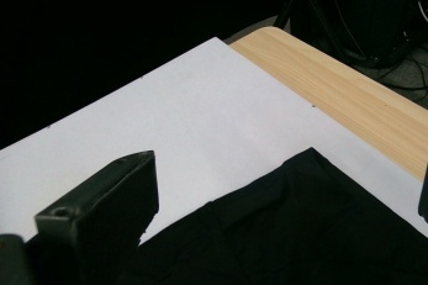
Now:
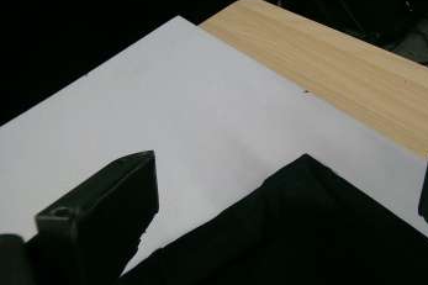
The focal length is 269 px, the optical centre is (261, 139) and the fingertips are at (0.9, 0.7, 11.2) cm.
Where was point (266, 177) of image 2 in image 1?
[284, 161]
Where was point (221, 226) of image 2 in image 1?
[253, 189]
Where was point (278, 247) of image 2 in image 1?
[290, 204]
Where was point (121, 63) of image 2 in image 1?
[170, 71]
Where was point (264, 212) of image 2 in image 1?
[283, 182]
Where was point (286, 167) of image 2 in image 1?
[298, 154]
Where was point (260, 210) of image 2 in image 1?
[280, 180]
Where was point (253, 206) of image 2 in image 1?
[275, 178]
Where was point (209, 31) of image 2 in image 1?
[238, 51]
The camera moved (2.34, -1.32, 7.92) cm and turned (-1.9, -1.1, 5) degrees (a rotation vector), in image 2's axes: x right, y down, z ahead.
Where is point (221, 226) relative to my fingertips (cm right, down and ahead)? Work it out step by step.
Match in image 1: (253, 189)
Lens distortion: small
Without the rotation = (253, 189) rotated by (1.9, 1.1, -5) degrees = (262, 180)
Parallax in y = 180 - 226 = -46 px
Pixels from centre = 180 - 139 = 41 px
Depth = (focal length * move down - pixels from centre * move ahead) / parallax = (269 * (-1.32) - 41 * 7.92) / (-46) = (-355.08 - 324.72) / (-46) = -679.8 / (-46) = 14.8 cm
Right of the camera = (x - centre x) * depth / focal length = (221 - 261) * 14.8 / 269 = -2.2 cm
Down from the camera = (y - centre y) * depth / focal length = (226 - 139) * 14.8 / 269 = 4.8 cm
From the fingertips = (right, down, depth) - fingertips = (-2.2, 4.8, 14.8) - (0.9, 0.7, 11.2) = (-3.1, 4.1, 3.6) cm
If I closed now, would that point be between the fingertips? no
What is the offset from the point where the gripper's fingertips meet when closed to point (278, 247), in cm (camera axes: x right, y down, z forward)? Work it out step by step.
Match in image 1: (290, 204)
Lens distortion: small
Without the rotation = (290, 204) rotated by (1.9, 1.1, -5) degrees = (300, 192)
Parallax in y = 192 - 247 = -55 px
Pixels from centre = 192 - 139 = 53 px
Depth = (focal length * move down - pixels from centre * move ahead) / parallax = (269 * (-1.32) - 53 * 7.92) / (-55) = (-355.08 - 419.76) / (-55) = -774.84 / (-55) = 14.1 cm
Right of the camera = (x - centre x) * depth / focal length = (278 - 261) * 14.1 / 269 = 0.9 cm
Down from the camera = (y - centre y) * depth / focal length = (247 - 139) * 14.1 / 269 = 5.7 cm
From the fingertips = (right, down, depth) - fingertips = (0.9, 5.7, 14.1) - (0.9, 0.7, 11.2) = (0.0, 5.0, 2.9) cm
If I closed now, would that point be between the fingertips? no
